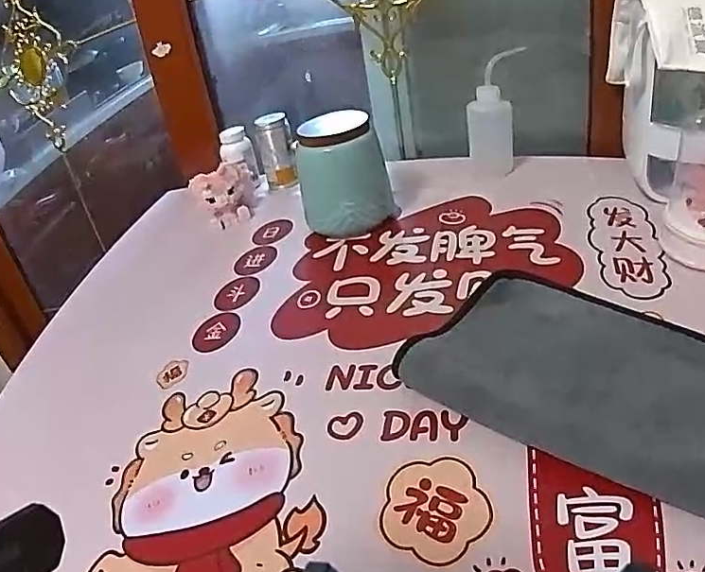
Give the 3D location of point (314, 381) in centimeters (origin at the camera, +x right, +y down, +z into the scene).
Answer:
(-3.5, 8.6, 52.3)

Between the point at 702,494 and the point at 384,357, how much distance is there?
11.84 inches

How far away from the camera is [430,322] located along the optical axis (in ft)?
1.82

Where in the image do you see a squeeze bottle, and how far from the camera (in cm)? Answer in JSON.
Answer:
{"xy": [490, 128], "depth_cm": 75.9}

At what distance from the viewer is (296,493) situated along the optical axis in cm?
42.5

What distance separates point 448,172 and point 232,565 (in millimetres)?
620

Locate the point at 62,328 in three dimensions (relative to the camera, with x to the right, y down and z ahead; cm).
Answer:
(-40.0, 3.5, 72.5)

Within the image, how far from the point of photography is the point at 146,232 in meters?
0.89

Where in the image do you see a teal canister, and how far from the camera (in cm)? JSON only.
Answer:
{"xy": [343, 175], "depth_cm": 67.5}

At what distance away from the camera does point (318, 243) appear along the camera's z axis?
28.70 inches

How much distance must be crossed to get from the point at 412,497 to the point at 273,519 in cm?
10.8

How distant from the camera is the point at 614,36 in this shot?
69.1 cm

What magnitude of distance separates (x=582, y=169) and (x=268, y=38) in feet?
1.71

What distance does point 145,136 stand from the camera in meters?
1.08

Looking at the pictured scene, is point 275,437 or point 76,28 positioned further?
point 76,28

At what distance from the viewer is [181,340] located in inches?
24.60

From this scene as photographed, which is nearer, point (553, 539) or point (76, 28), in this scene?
point (553, 539)

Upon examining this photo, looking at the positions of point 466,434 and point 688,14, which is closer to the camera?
point 466,434

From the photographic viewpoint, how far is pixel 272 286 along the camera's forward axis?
2.193 feet
